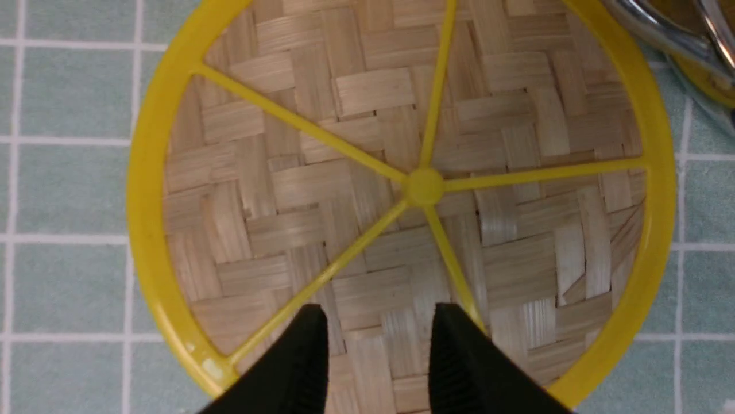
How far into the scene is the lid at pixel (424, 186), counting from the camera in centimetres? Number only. 17.8
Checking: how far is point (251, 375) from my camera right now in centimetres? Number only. 8.5
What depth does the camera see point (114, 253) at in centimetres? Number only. 21.2
